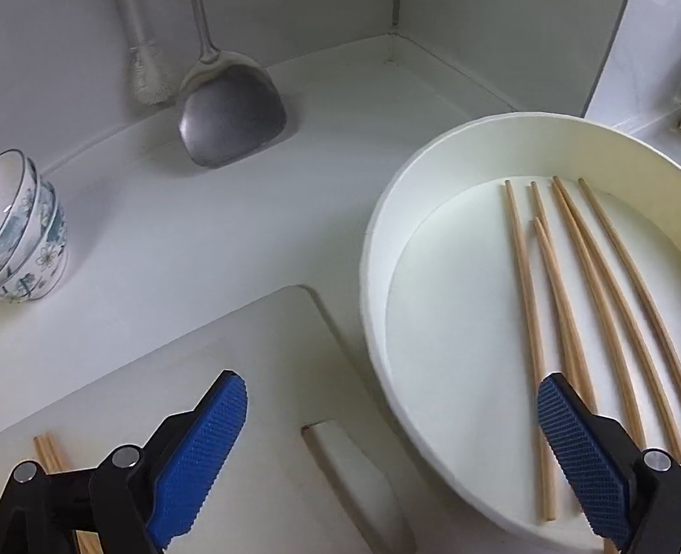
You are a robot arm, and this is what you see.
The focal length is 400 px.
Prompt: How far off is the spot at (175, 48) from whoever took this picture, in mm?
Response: It's about 309 millimeters away.

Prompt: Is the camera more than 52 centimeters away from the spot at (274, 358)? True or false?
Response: False.

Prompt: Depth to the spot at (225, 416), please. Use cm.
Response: It's 10.1 centimeters away.

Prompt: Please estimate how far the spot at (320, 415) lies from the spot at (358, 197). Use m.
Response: Roughly 0.176 meters in a straight line.

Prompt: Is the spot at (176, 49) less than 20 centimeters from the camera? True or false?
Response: False.

